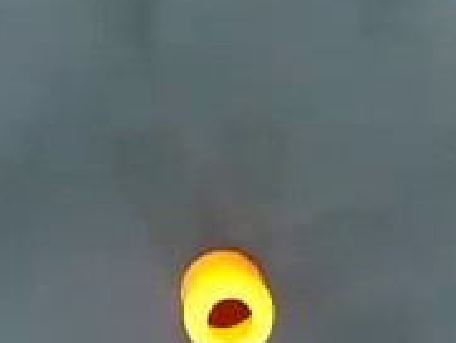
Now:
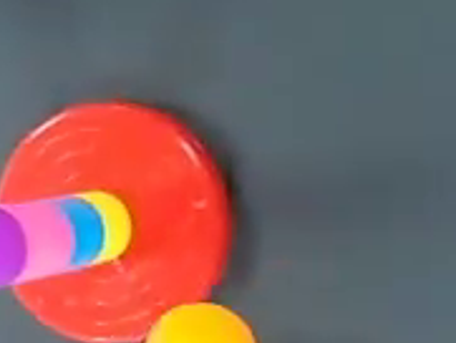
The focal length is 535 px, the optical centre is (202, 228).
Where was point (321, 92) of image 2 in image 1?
out of view
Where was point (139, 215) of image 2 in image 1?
out of view
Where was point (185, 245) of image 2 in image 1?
out of view
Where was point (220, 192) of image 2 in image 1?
out of view
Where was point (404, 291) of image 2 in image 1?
out of view
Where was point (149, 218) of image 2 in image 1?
out of view
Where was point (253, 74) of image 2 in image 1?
out of view
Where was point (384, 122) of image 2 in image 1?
out of view
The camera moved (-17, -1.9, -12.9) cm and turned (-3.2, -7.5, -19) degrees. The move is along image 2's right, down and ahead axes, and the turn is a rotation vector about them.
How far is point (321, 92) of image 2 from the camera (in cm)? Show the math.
In image 1: out of view, so can't triangulate
Estimated depth ≈ 35.1 cm
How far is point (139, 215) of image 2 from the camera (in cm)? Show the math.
In image 1: out of view, so can't triangulate
Estimated depth ≈ 35.3 cm
